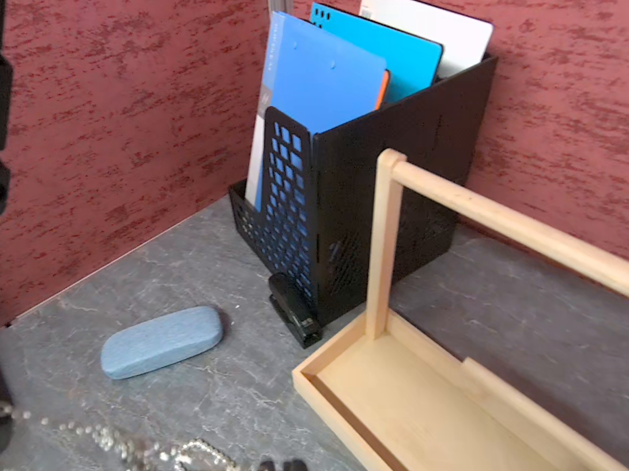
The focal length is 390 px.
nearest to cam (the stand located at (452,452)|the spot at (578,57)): stand located at (452,452)
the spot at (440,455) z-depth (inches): 16.1
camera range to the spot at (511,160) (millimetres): 598
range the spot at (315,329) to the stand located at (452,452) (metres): 0.198
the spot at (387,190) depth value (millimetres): 373
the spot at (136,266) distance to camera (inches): 25.1
